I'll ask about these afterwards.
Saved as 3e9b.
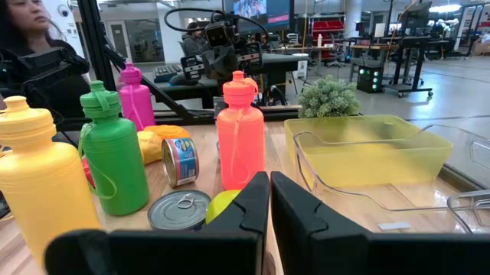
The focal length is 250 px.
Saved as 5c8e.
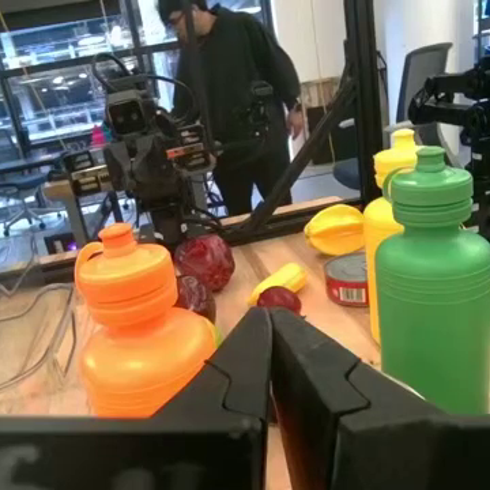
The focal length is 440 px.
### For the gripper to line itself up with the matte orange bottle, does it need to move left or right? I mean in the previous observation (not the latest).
Left

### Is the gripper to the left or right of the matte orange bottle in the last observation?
Right

